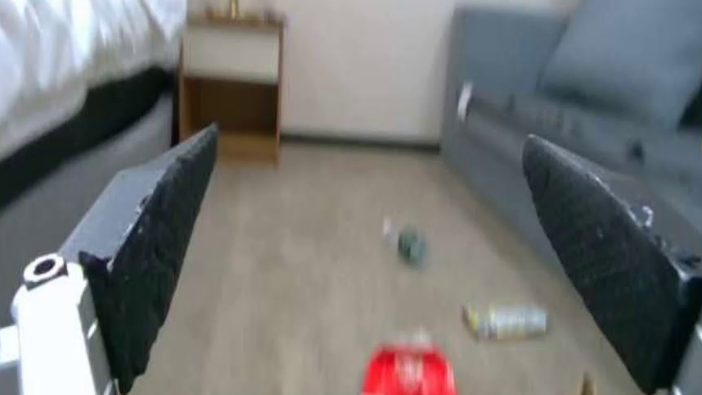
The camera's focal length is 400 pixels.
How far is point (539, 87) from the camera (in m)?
1.855
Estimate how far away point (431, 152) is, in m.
2.079
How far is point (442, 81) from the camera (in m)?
2.021
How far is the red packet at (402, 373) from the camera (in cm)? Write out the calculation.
Physical span ≈ 15.2 cm
Edge pixels: (365, 372), (453, 375)
Span in the image = √((453 - 365)² + (375 - 372)²) = 88 px
Depth = focal length · physical span / span in the image = 400 · 15.2 / 88 = 69.1 cm
